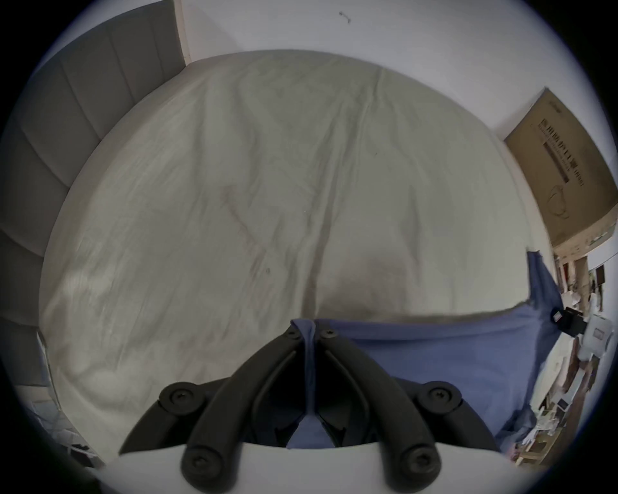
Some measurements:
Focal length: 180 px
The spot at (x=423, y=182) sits 18.5 centimeters from the camera.
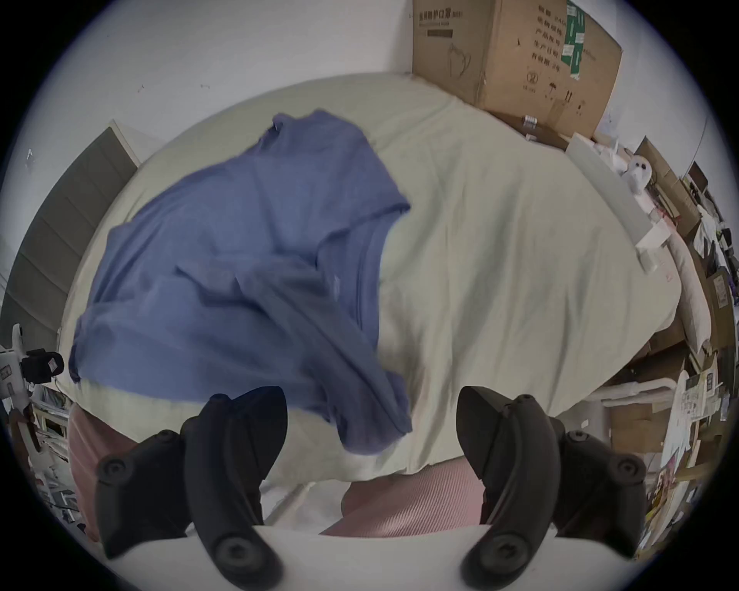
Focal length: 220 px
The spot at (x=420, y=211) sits 20.7 centimeters from the camera.
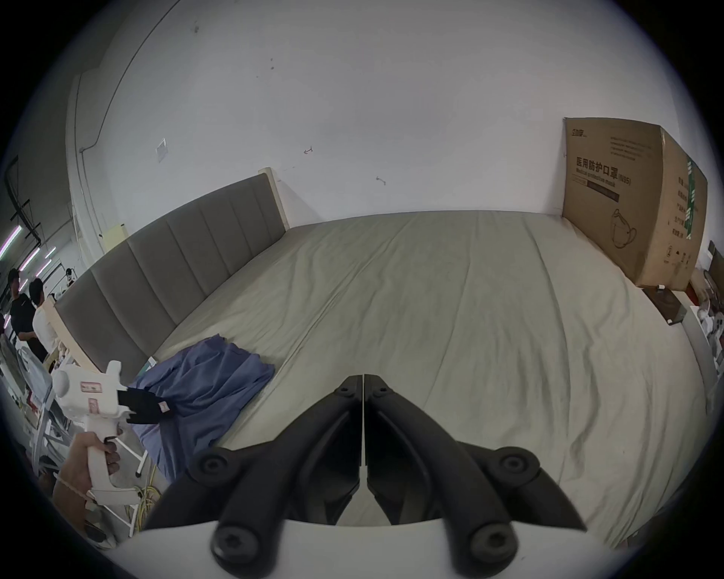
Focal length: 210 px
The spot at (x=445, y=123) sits 67.9 centimeters from the camera.
